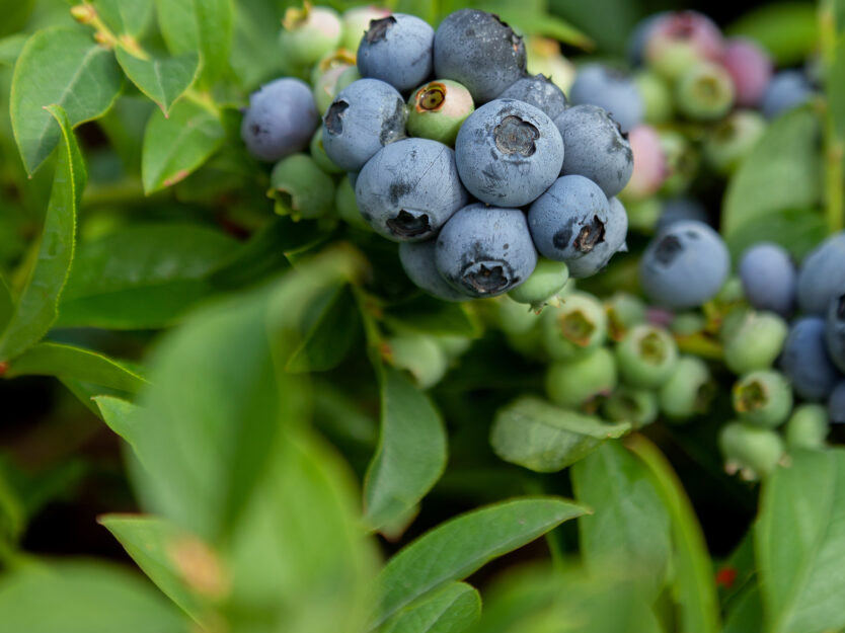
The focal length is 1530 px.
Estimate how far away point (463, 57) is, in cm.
21.4
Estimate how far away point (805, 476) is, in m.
0.211
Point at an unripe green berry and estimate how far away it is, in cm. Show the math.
Location: (581, 379)
Edges: (546, 392), (615, 364)
Size in pixels = √((615 − 546)² + (392 − 364)²) = 74 px
True size ≈ 1.2 cm
Distance = focal length × true size / size in pixels = 1530 × 1.2 / 74 = 24.8 cm
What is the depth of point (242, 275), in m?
0.244
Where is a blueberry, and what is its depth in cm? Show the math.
Location: (409, 188)
Edges: (363, 217), (454, 163)
Size in pixels = √((454 − 363)² + (217 − 163)²) = 106 px
True size ≈ 1.4 cm
Distance = focal length × true size / size in pixels = 1530 × 1.4 / 106 = 20.2 cm
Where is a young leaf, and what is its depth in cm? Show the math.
Location: (466, 547)
Edges: (379, 590), (569, 501)
Size in pixels = √((569 − 379)² + (590 − 501)²) = 210 px
True size ≈ 2.8 cm
Distance = focal length × true size / size in pixels = 1530 × 2.8 / 210 = 20.4 cm
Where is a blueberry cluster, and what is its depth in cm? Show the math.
Location: (444, 150)
Edges: (279, 79), (624, 238)
Size in pixels = √((624 − 279)² + (238 − 79)²) = 380 px
True size ≈ 5.3 cm
Distance = focal length × true size / size in pixels = 1530 × 5.3 / 380 = 21.3 cm
